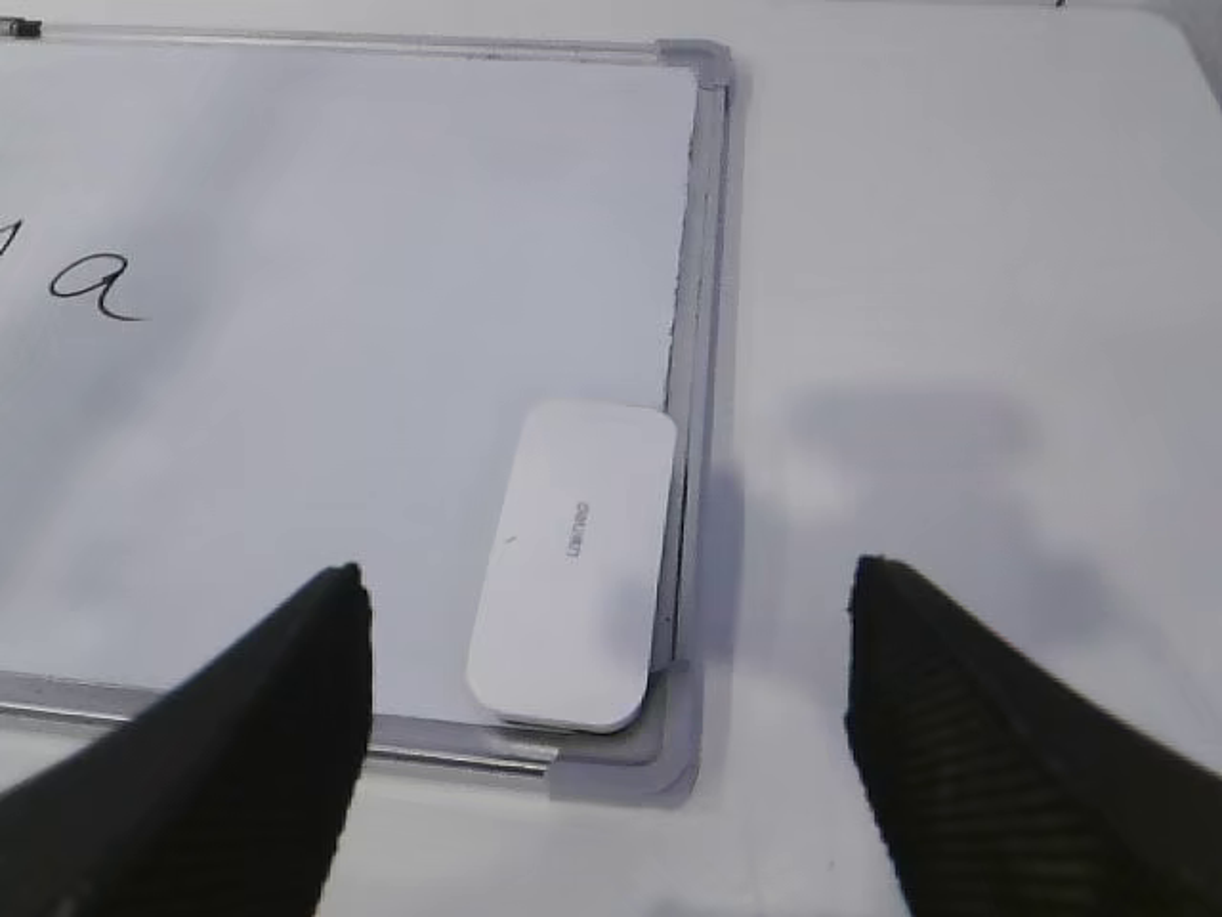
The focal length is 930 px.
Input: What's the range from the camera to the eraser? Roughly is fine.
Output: around 0.33 m
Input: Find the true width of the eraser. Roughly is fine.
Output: around 0.06 m
